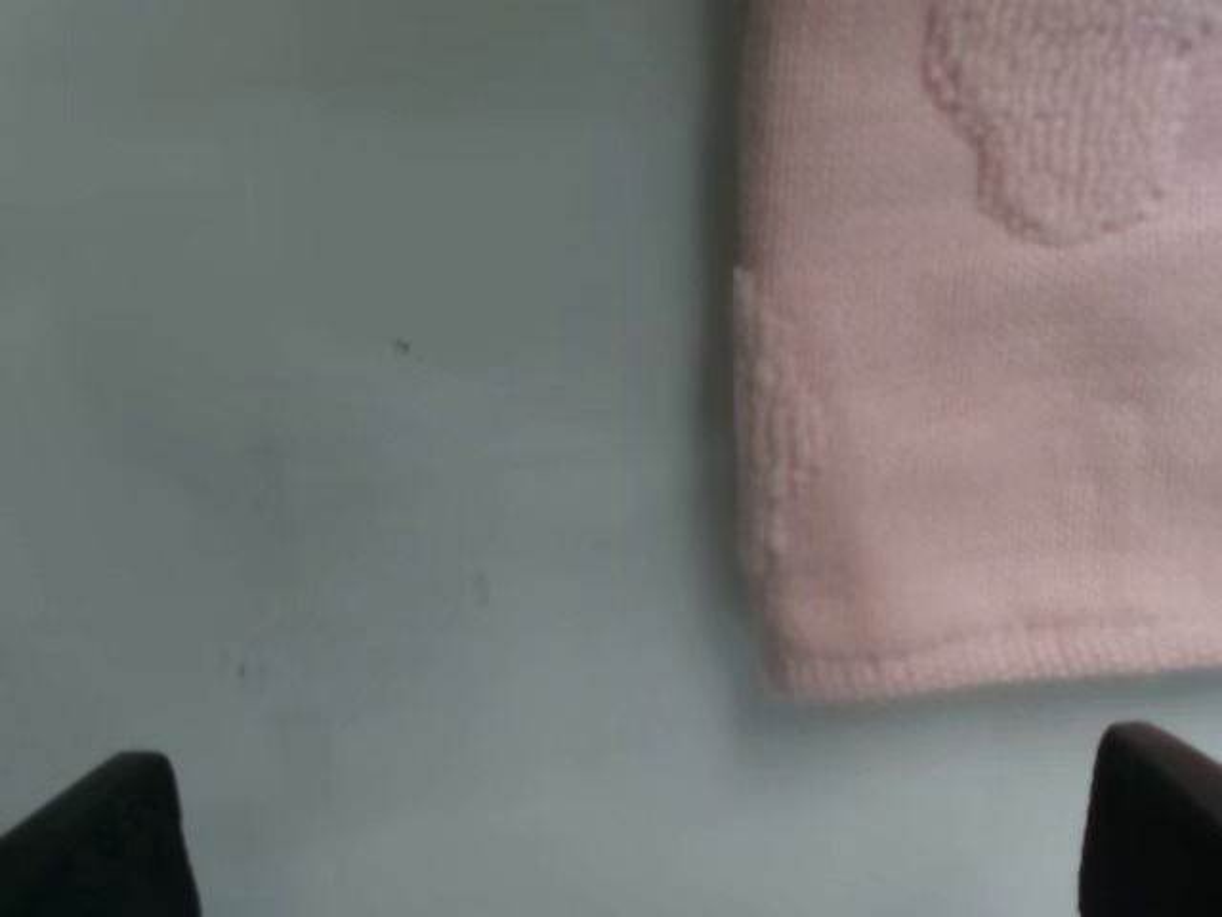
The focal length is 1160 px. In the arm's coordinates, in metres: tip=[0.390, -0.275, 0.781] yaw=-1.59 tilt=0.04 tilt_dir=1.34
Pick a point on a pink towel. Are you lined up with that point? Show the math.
Pink towel: pixel (976, 419)
Where the gripper would land: (636, 588)
Gap right in the picture: about 0.038 m
Gap up in the picture: about 0.028 m
Picture right, in the arm's axes = (cos(yaw), sin(yaw)) = (cos(-1.59), sin(-1.59)) = (-0.019, -1.000)
Picture up, in the arm's axes = (-sin(yaw), cos(yaw)) = (1.000, -0.019)
Move = gap right * picture right + gap up * picture up = 0.038 * (-0.019, -1.000) + 0.028 * (1.000, -0.019) = (0.027, -0.039) m
Target = tip + move = (0.390, -0.275) + (0.027, -0.039) = (0.417, -0.314) m
Length of the move = sqrt(0.027^2 + (-0.039)^2) = 0.047 m
Lined up (within 0.02 m)? 0.047 >= 0.02, so no
